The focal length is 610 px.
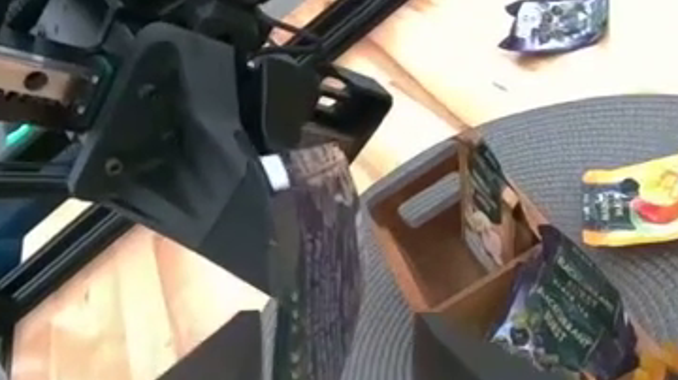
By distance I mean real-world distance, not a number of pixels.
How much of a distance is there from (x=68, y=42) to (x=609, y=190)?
292 millimetres

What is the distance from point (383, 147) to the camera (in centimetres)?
50.2

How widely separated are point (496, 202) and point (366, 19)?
0.389m

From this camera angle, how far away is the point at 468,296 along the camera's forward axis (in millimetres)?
299

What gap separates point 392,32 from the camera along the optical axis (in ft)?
2.024

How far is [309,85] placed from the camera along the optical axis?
20.0 cm

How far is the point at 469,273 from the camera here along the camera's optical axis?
360mm

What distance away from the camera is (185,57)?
0.162 metres

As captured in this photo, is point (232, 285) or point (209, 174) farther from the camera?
point (232, 285)

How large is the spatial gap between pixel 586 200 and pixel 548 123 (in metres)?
0.082

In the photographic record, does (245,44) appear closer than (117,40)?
No

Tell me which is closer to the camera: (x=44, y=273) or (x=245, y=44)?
(x=245, y=44)

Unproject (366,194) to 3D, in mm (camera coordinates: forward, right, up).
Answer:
(466, 19, -4)

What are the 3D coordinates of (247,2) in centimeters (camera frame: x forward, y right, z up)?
(20.2, -3.0, 6.1)

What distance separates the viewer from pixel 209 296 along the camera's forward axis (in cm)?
49.1

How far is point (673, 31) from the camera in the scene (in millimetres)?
422

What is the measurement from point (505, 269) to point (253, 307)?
0.717 feet
